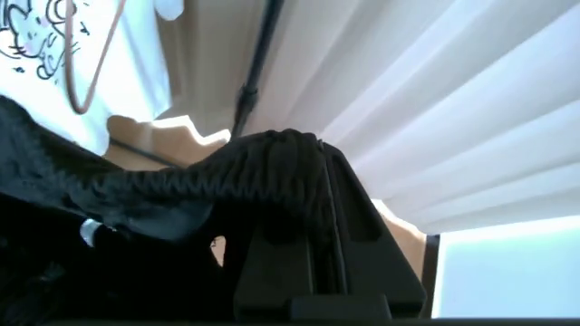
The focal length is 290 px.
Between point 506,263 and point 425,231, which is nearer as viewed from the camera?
point 506,263

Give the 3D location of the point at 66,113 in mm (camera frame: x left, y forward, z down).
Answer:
(484, 643, -114)

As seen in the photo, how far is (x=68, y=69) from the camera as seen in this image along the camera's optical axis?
0.613 m

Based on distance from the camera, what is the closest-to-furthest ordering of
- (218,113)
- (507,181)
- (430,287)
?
1. (507,181)
2. (218,113)
3. (430,287)

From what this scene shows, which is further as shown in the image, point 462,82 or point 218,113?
point 218,113

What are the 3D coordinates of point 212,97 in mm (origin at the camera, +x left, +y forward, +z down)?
(257, 1006, -232)

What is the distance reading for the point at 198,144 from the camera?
4.319ft

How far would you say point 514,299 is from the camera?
0.977 metres

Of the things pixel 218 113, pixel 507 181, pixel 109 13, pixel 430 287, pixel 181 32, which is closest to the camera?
pixel 109 13

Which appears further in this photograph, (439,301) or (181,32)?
(439,301)

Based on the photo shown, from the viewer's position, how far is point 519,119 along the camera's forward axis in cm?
67.4

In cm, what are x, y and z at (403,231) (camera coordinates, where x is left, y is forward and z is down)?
(-58.3, 151.1, 33.2)

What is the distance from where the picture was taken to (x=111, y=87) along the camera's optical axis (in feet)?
2.487

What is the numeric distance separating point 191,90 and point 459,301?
1275 mm

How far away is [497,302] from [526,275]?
0.440ft

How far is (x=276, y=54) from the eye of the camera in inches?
28.16

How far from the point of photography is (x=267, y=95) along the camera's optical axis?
892 millimetres

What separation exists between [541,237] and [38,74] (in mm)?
1418

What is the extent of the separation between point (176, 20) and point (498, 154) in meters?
0.897

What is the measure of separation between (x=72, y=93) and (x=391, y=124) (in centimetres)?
78.9

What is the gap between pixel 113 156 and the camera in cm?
116.3

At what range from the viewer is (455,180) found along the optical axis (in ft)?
3.272

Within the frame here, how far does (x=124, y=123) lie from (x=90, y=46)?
672 millimetres
